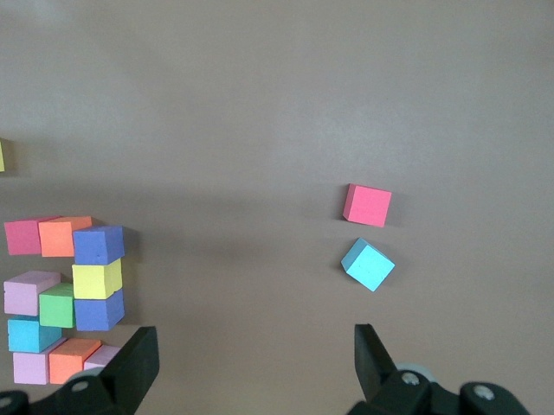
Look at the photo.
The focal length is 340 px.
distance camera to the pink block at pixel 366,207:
0.54 m
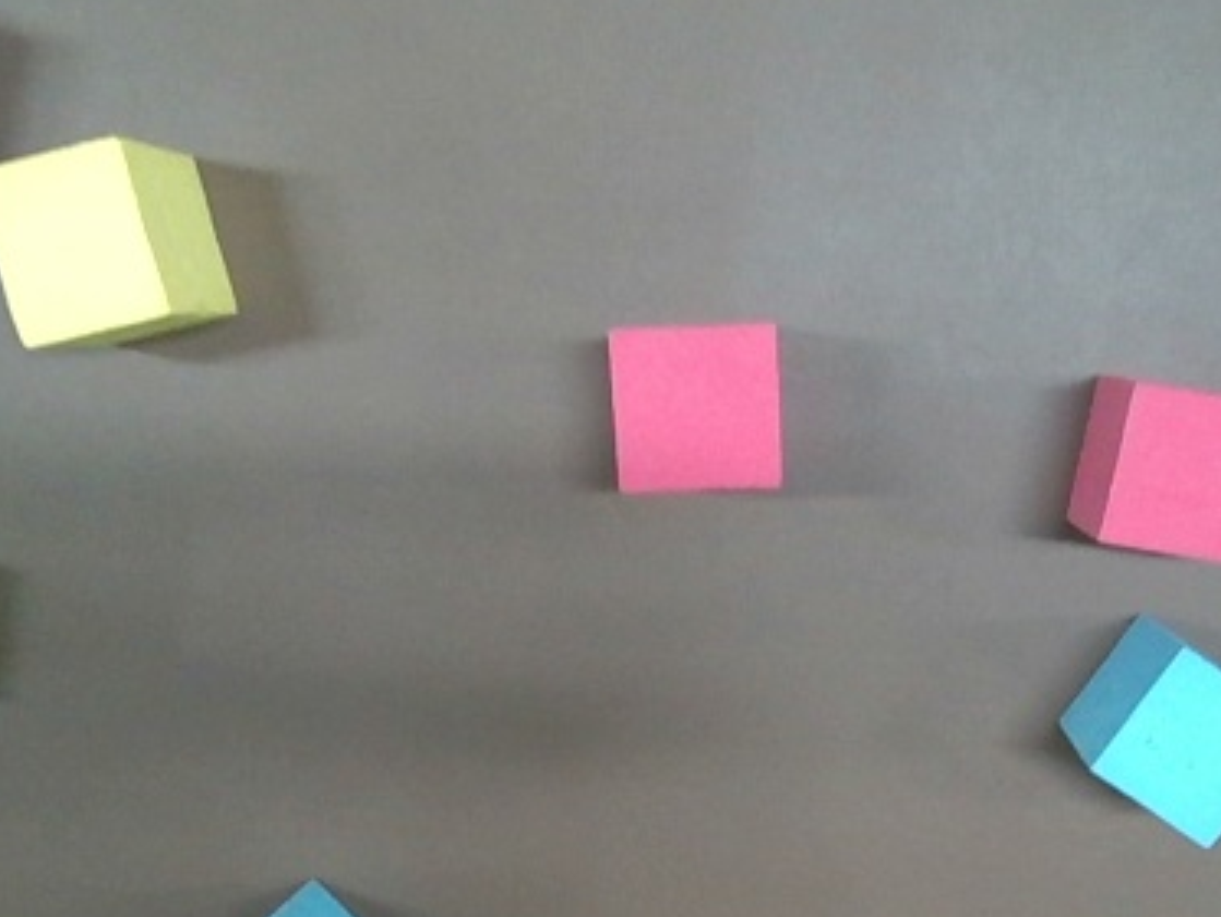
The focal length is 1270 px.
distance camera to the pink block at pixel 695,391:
0.46 m
